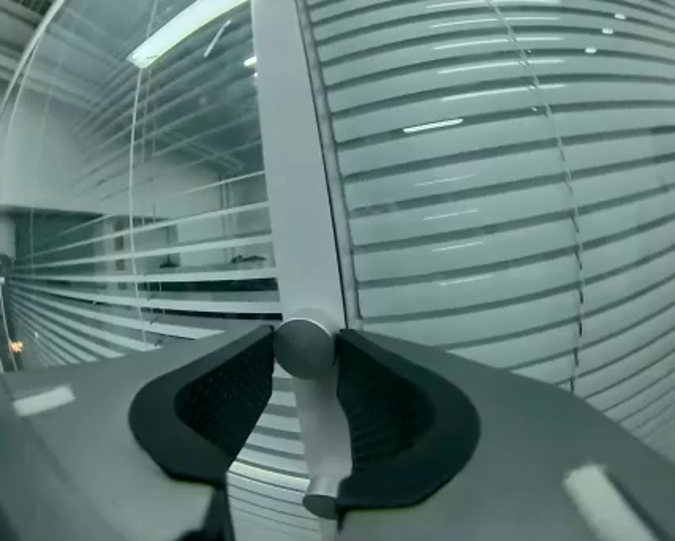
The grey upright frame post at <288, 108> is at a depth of 10.4 cm.
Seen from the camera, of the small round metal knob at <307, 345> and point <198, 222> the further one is point <198, 222>.
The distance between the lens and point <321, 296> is 11.6 cm.
